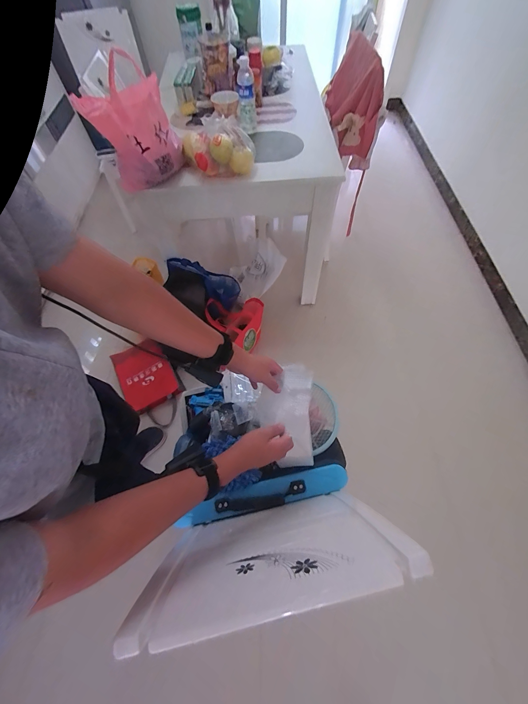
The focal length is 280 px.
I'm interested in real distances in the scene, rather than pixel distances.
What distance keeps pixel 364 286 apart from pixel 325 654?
1.73 m

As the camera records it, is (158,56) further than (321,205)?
Yes

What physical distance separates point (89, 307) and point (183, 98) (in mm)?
1388

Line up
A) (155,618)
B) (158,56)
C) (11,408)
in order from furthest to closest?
(158,56), (155,618), (11,408)

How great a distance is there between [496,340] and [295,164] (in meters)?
1.42

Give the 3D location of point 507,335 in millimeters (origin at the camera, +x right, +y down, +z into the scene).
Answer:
(1306, -87, 1516)

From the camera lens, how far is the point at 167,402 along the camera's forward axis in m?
1.39

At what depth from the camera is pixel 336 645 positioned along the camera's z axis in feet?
3.85

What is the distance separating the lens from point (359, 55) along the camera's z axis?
3.733 feet

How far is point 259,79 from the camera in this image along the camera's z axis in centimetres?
121.7

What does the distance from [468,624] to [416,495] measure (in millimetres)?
490

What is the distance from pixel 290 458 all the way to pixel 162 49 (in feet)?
6.97

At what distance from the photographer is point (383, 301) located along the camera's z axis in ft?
5.34

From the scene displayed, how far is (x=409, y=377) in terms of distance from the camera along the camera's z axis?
5.121ft

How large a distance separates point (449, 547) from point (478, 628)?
276mm

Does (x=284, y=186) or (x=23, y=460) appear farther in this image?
(x=284, y=186)

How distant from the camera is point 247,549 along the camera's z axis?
450mm

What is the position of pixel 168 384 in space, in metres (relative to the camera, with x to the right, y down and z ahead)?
(-0.475, 0.160, 1.409)

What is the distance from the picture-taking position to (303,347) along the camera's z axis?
174.5cm

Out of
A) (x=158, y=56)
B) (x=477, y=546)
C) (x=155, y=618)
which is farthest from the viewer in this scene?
(x=158, y=56)

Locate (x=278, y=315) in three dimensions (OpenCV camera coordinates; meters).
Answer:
(0.092, -0.227, 1.757)

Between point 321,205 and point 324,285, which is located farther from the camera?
point 324,285

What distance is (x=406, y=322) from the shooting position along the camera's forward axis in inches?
60.91
